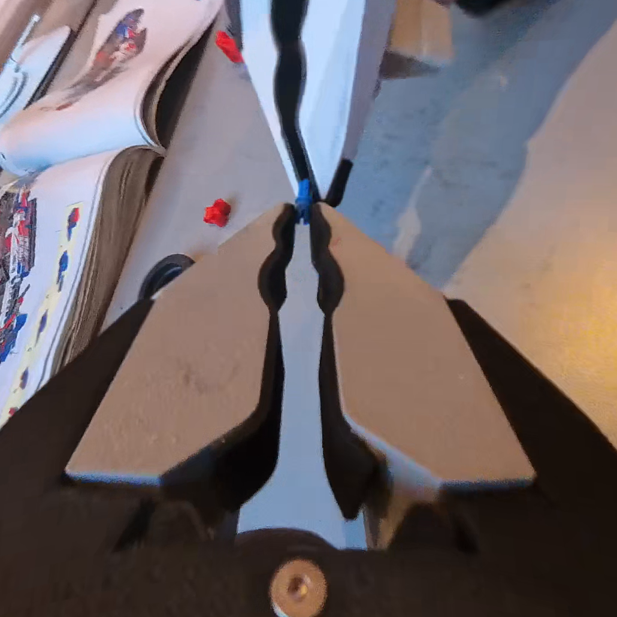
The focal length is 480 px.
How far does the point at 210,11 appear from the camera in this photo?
38.9 cm

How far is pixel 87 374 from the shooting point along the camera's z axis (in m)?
0.081

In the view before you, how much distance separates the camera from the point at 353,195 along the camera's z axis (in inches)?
9.23

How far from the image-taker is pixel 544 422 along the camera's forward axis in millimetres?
75

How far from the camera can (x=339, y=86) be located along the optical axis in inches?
5.27

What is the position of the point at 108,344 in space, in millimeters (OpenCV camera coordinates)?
(-35, 5, 86)

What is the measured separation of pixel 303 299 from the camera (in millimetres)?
229

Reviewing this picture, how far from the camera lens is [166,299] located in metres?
0.096

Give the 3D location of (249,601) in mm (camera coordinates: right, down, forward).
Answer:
(-6, 29, 53)

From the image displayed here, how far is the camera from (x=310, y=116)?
0.139m

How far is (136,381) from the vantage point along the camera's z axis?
0.080m
